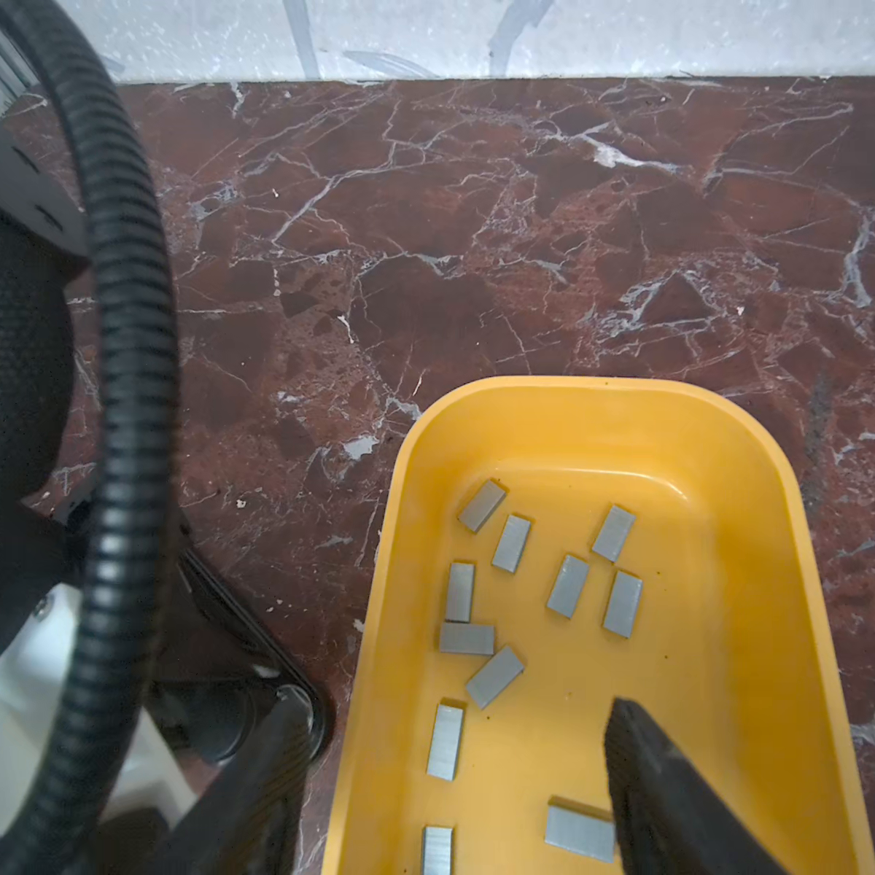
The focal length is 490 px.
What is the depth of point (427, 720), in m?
0.23
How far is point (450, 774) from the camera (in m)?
0.21
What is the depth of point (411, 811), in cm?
21.3
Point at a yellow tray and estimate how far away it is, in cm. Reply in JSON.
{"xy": [784, 529], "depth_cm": 19.0}
